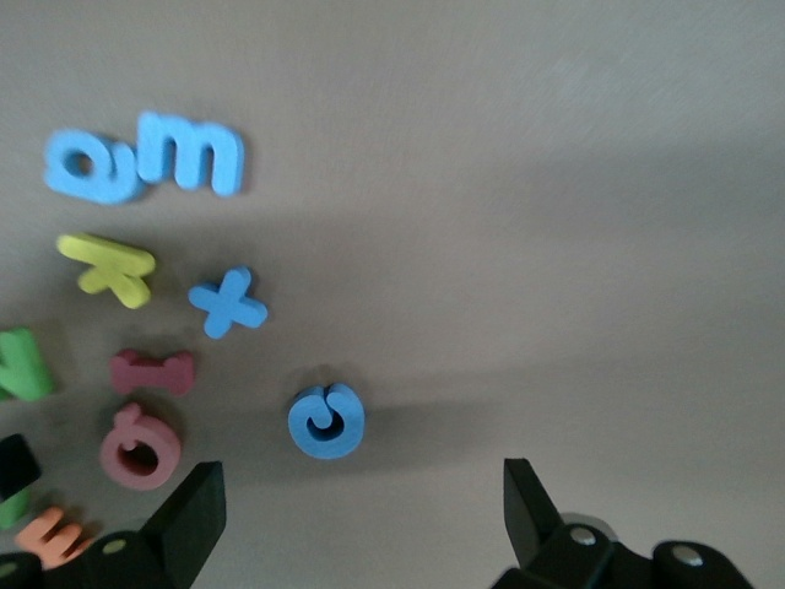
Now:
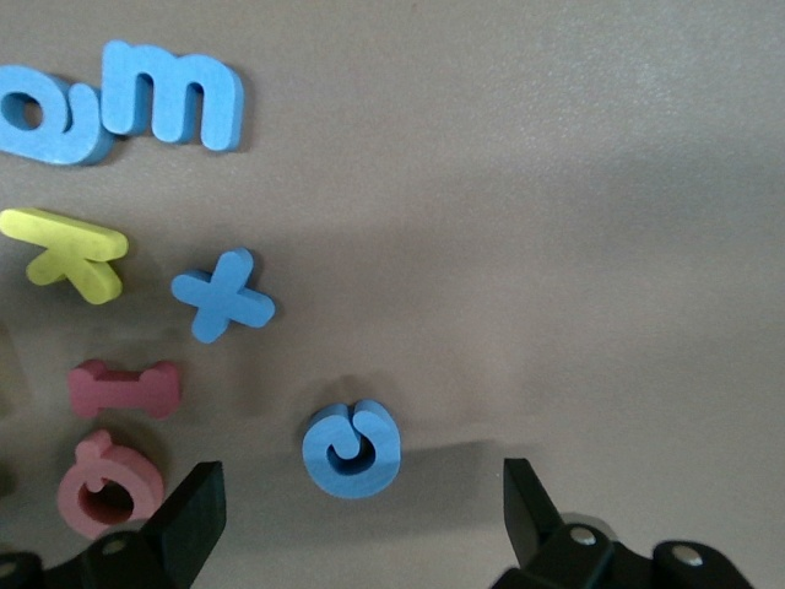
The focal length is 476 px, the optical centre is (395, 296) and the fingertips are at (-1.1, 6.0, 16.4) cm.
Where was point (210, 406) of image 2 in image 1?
[218, 386]
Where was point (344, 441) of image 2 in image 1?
[320, 414]
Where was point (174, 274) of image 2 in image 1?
[190, 285]
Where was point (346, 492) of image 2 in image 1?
[322, 454]
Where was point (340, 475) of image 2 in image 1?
[317, 441]
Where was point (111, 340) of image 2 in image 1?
[141, 334]
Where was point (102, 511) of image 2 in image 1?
[134, 464]
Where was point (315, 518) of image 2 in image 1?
[300, 473]
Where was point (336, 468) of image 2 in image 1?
[314, 435]
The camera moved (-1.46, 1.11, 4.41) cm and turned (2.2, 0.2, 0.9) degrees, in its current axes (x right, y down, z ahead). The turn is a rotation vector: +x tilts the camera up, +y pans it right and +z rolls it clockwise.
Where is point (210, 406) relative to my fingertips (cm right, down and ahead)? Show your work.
Match in image 1: (218, 386)
Lens distortion: small
Corrected for the turn = (218, 386) rotated by (-2.2, -0.2, -0.9) degrees = (216, 408)
Parallax in x = 216 - 210 = 6 px, too small to triangulate
Depth by eye ≈ 15.7 cm
Right of the camera = (x - centre x) * depth / focal length = (210 - 395) * 15.7 / 476 = -6.1 cm
Down from the camera = (y - centre y) * depth / focal length = (406 - 296) * 15.7 / 476 = 3.6 cm
Offset = (right, down, depth) - fingertips = (-6.1, 3.6, 15.7) - (-1.1, 6.0, 16.4) = (-5.0, -2.4, -0.7) cm
Between the fingers? no
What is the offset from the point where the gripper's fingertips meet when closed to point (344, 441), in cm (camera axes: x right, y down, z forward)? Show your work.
Match in image 1: (320, 414)
Lens distortion: small
Corrected for the turn = (320, 414) rotated by (-2.2, -0.2, -0.9) degrees = (320, 435)
Parallax in x = 320 - 344 = -24 px
Pixels from centre = 320 - 395 = -75 px
Depth = (focal length * move right - pixels from centre * move ahead) / parallax = (476 * (-1.46) - (-75) * 4.41) / (-24) = (-694.96 - (-330.75)) / (-24) = -364.21 / (-24) = 15.2 cm
Right of the camera = (x - centre x) * depth / focal length = (344 - 395) * 15.2 / 476 = -1.6 cm
Down from the camera = (y - centre y) * depth / focal length = (441 - 296) * 15.2 / 476 = 4.6 cm
Offset = (right, down, depth) - fingertips = (-1.6, 4.6, 15.2) - (-1.1, 6.0, 16.4) = (-0.5, -1.4, -1.2) cm
Between the fingers? maybe
